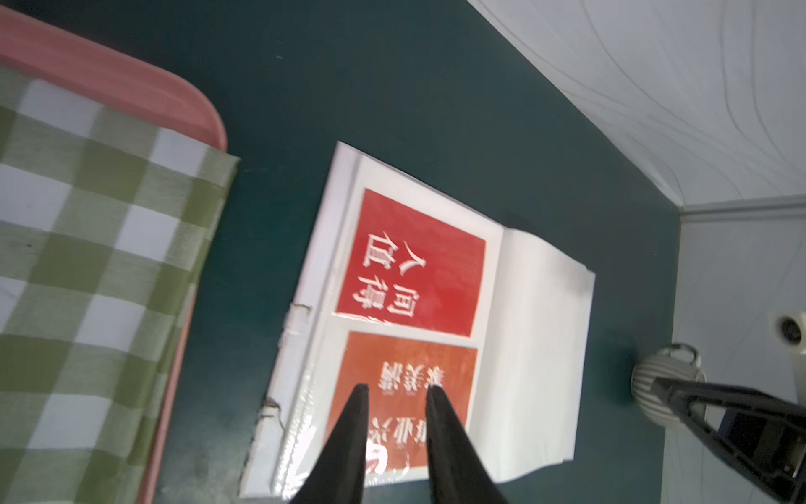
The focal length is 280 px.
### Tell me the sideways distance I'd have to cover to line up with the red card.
0.5 inches to the right

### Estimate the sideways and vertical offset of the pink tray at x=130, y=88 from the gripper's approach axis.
5.9 inches to the left, 3.6 inches up

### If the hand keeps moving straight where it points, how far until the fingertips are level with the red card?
5.8 inches

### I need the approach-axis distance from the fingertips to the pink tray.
4.4 inches

